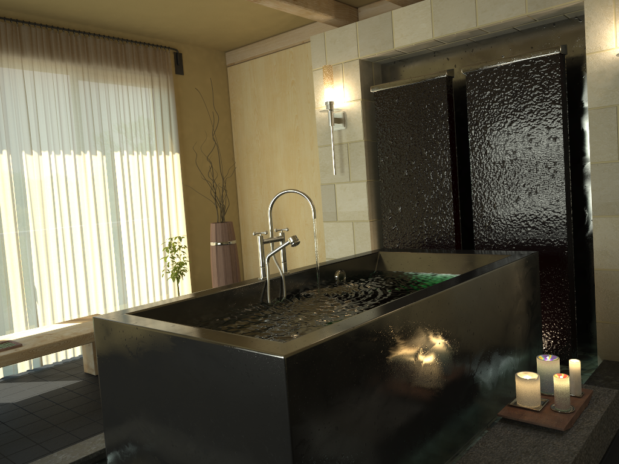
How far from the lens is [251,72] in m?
5.26

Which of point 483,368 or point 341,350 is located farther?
point 483,368

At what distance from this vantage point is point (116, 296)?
14.7 feet

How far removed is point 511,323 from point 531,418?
2.27 feet

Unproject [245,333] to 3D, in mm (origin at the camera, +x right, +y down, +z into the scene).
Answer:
(-259, 444, 2176)

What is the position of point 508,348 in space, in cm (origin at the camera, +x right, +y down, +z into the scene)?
(100, 63, 270)

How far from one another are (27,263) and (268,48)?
9.26ft

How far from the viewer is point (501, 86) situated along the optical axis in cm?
340

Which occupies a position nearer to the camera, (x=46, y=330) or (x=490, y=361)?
(x=490, y=361)

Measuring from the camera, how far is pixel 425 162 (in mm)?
3789

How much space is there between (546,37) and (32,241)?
3878 millimetres

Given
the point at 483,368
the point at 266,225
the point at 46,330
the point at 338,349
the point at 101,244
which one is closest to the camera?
the point at 338,349

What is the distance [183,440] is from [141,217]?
124 inches

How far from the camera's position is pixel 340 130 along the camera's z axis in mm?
4227

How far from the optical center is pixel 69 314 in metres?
4.20

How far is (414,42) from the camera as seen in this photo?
12.3ft

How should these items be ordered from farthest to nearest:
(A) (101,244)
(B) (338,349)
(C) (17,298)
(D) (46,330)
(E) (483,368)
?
(A) (101,244)
(C) (17,298)
(D) (46,330)
(E) (483,368)
(B) (338,349)

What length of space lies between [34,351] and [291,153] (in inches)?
109

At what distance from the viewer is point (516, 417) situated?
7.01 feet

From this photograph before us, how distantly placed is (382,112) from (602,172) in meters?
1.55

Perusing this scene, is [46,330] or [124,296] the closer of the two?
[46,330]

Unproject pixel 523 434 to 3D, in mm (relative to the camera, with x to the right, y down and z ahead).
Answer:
(826, 811, 2067)

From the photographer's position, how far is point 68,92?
421cm
